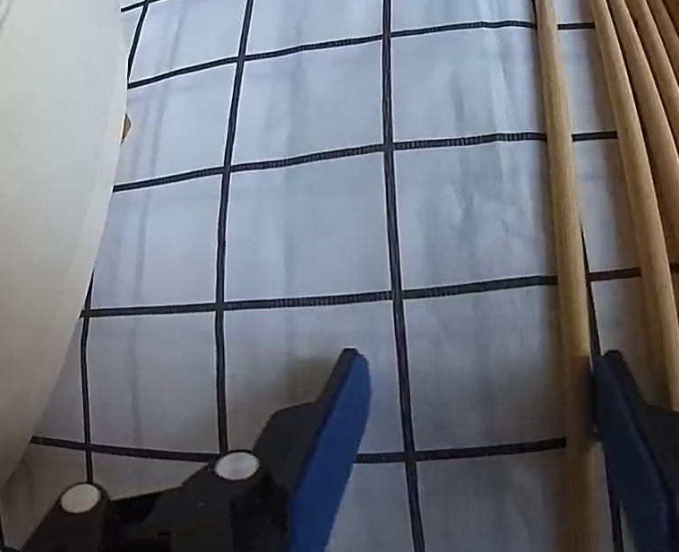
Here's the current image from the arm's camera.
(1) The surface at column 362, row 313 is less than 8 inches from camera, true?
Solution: yep
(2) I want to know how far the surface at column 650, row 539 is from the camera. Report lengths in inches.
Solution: The distance from the camera to the surface at column 650, row 539 is 2.7 inches.
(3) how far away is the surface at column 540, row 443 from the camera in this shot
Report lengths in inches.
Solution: From where the picture was taken, the surface at column 540, row 443 is about 4.5 inches away.
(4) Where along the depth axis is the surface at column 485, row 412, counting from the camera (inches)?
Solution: The surface at column 485, row 412 has a depth from the camera of 4.7 inches.
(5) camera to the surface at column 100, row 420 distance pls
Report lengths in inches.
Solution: The camera is separated from the surface at column 100, row 420 by 5.6 inches.
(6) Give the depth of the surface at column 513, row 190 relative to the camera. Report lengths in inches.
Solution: From the viewpoint of this photo, the surface at column 513, row 190 is 5.1 inches away.
